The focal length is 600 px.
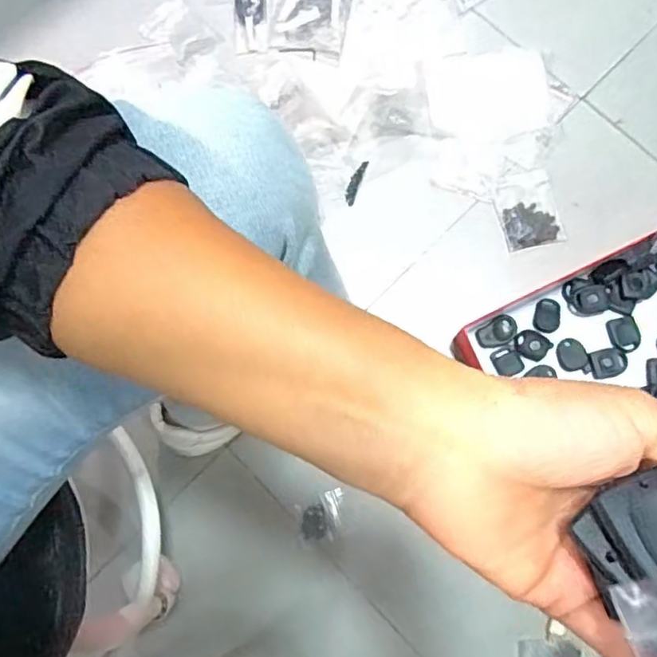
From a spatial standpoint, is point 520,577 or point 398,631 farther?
point 398,631

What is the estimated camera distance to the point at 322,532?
64.1 centimetres

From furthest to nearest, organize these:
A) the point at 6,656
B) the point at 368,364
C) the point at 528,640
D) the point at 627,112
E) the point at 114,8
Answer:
the point at 114,8
the point at 627,112
the point at 528,640
the point at 6,656
the point at 368,364

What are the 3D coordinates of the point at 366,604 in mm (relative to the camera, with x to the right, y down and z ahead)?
(40, 292, 633)

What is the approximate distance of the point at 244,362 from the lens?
7.38 inches

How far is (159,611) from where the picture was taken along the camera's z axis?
1.953ft

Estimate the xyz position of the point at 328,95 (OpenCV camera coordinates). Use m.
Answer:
(0.000, -0.284, 0.729)

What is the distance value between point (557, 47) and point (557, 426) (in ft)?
2.315

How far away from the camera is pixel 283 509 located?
2.145 feet

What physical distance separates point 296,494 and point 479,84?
0.532 metres

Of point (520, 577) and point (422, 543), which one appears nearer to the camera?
point (520, 577)

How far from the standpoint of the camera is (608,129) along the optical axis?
0.714 meters

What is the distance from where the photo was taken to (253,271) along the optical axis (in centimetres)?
20.0

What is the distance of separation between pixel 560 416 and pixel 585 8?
75.1 centimetres

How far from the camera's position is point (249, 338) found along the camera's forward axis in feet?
0.612

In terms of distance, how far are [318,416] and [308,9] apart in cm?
71.2

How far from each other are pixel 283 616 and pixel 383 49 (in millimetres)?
668

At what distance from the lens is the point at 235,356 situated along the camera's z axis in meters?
0.187

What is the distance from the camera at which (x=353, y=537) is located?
2.120 feet

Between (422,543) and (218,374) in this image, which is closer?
(218,374)

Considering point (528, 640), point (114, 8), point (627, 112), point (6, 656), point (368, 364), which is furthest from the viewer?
point (114, 8)

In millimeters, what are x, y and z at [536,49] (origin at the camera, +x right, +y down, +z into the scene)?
(257, -345, 729)

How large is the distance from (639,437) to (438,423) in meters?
0.061
